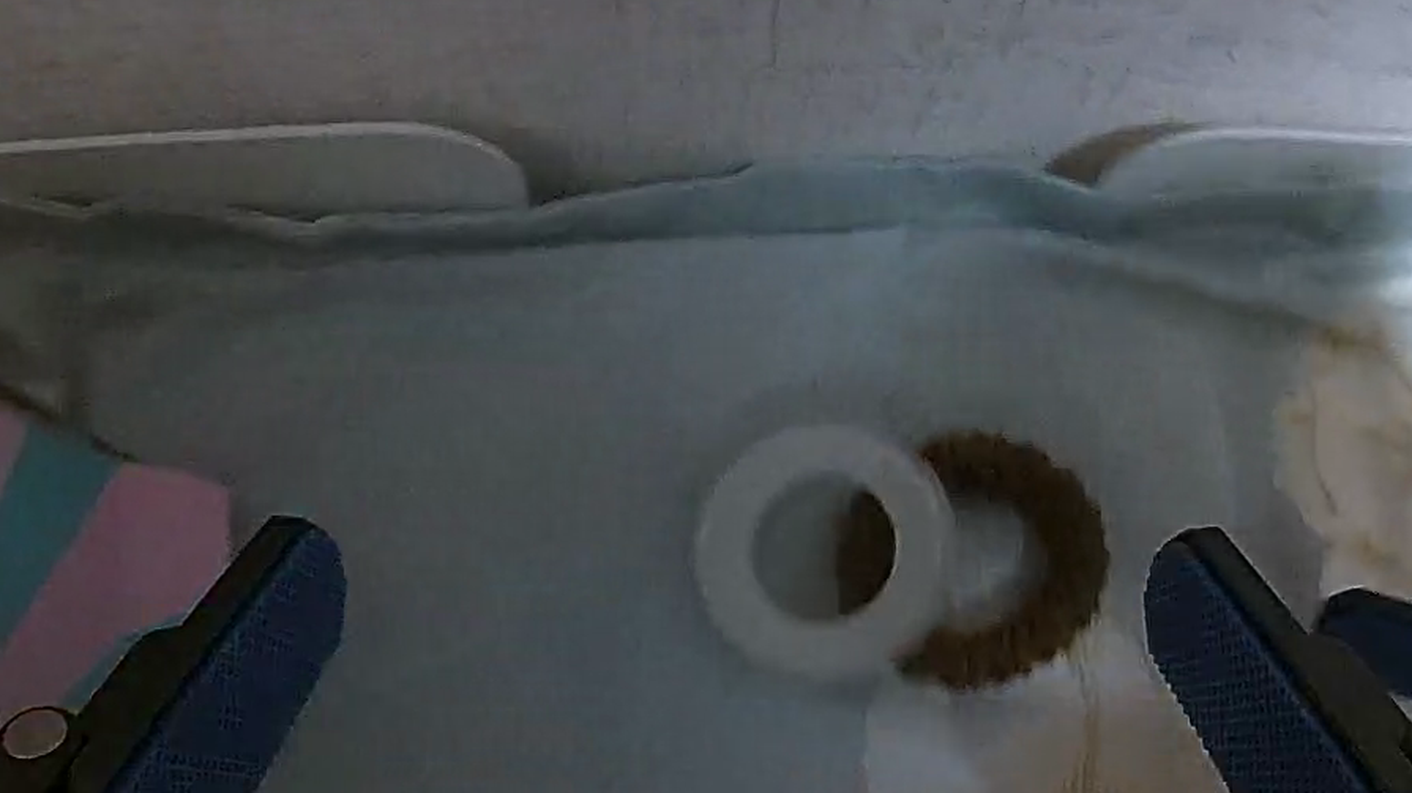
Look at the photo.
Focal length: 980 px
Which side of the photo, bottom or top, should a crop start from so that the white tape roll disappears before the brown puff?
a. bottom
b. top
a
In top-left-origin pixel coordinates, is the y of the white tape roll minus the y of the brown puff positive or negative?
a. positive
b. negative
a
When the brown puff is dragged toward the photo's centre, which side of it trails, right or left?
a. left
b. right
b
